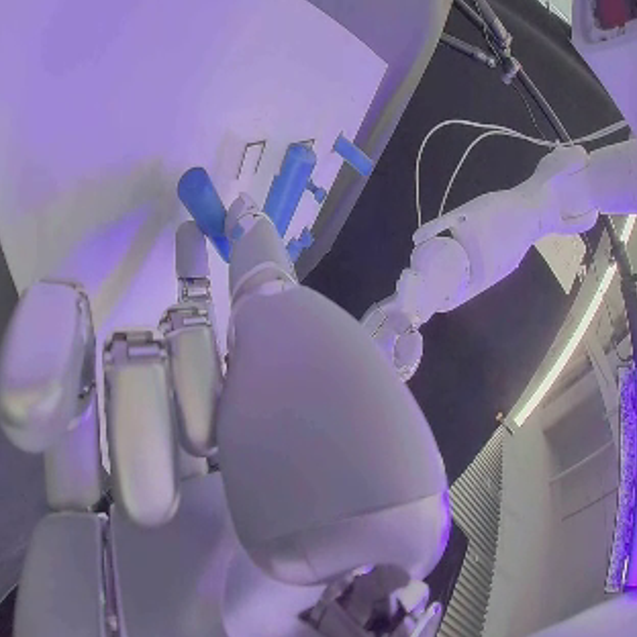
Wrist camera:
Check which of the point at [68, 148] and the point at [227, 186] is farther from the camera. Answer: The point at [227, 186].
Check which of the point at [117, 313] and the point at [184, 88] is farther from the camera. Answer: The point at [117, 313].
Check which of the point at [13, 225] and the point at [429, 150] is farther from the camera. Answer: The point at [429, 150].
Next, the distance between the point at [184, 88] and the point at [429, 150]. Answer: 77.7 centimeters.
